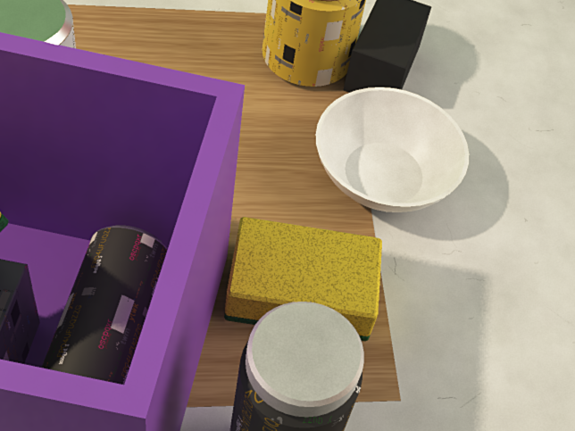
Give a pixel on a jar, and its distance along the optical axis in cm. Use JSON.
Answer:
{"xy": [297, 376], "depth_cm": 42.1}

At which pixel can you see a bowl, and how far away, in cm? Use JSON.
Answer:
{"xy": [391, 149], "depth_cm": 70.9}

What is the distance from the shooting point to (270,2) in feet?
2.299

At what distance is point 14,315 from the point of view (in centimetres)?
52.9

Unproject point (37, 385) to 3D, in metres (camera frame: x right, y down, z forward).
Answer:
(-0.105, 0.071, 0.386)

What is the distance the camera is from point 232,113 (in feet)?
1.603

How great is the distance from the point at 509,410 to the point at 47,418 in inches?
12.44

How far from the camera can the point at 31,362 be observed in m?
0.573

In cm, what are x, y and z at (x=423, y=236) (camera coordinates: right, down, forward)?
(10.0, 1.6, 66.7)

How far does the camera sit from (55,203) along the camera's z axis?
0.603 metres

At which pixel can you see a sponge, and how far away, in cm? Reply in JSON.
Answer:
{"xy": [304, 272], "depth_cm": 59.6}

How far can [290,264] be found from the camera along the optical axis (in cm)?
59.9

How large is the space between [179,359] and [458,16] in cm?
48.3

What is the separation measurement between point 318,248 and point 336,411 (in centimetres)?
19.1

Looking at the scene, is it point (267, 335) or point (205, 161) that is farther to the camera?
point (205, 161)

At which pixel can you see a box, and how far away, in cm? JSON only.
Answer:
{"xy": [387, 44], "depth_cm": 71.7}

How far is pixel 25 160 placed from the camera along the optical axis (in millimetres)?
571

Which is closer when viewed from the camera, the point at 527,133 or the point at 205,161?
the point at 205,161

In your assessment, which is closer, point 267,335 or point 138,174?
point 267,335

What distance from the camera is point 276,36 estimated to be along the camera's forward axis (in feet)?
2.336

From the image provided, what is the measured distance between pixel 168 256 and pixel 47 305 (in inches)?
7.77
